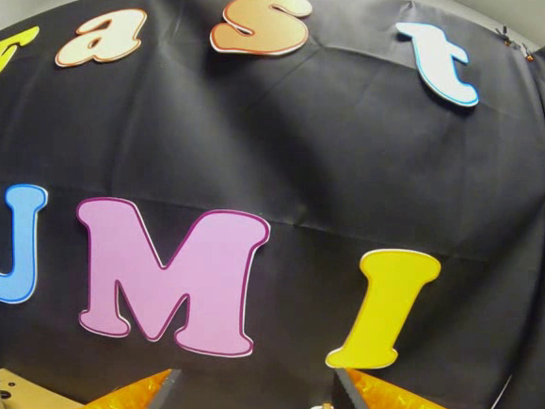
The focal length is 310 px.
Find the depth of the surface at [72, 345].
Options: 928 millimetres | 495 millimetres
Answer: 495 millimetres
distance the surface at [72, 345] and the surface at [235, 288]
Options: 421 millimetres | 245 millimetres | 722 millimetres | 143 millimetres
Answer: 421 millimetres
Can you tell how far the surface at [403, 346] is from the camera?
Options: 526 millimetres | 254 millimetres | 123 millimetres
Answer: 526 millimetres
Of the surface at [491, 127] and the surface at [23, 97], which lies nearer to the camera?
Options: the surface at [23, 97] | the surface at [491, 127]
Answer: the surface at [23, 97]
